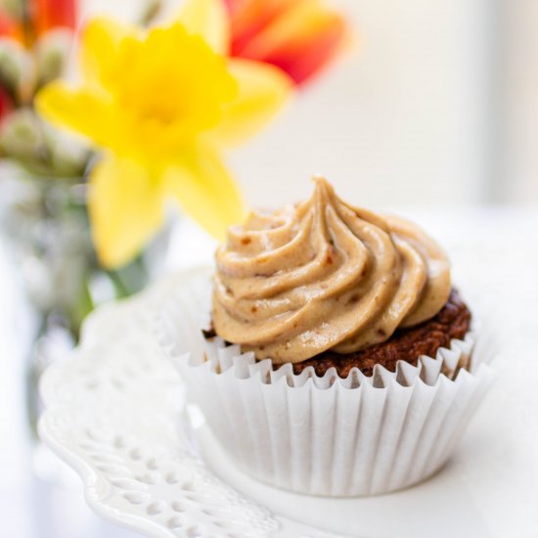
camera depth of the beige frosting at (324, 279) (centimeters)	31.4
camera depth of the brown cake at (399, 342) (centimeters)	31.6
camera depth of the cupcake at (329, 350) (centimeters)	31.4
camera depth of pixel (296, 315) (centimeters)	30.9
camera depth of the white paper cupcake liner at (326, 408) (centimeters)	31.0
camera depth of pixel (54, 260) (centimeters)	36.9
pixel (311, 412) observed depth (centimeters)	31.2
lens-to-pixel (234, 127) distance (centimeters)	35.5
